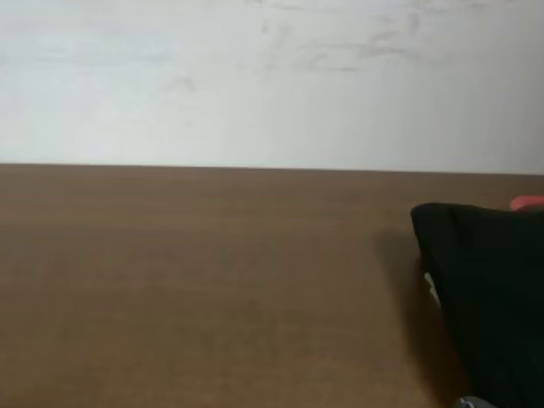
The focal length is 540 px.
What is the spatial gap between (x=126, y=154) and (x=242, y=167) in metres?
0.138

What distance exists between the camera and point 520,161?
652 millimetres

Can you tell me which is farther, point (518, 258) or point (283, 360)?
point (518, 258)

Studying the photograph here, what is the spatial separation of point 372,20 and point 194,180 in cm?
24.9

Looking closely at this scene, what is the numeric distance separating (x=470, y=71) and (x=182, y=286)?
0.391m

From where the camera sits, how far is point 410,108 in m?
0.619

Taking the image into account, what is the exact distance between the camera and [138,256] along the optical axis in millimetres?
452

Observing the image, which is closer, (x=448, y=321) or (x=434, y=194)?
(x=448, y=321)

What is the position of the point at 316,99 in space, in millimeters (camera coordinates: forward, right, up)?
(609, 46, 114)

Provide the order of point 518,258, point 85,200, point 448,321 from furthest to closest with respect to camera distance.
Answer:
1. point 85,200
2. point 518,258
3. point 448,321

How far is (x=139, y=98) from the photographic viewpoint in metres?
0.596

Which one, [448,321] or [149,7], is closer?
[448,321]

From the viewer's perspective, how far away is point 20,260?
0.439 m

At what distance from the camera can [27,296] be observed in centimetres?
39.4

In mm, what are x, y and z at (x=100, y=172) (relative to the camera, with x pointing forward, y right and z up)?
(608, -202, 37)

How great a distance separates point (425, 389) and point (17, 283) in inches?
12.24

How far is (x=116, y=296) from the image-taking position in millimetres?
402

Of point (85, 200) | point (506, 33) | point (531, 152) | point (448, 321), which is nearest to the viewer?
point (448, 321)

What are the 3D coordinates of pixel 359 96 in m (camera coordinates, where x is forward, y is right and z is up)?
(0.610, 0.092, 0.116)

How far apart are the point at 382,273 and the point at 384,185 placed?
0.569ft

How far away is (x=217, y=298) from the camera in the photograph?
40.7 centimetres

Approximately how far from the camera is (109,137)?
0.614m

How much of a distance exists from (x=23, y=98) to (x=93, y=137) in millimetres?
90
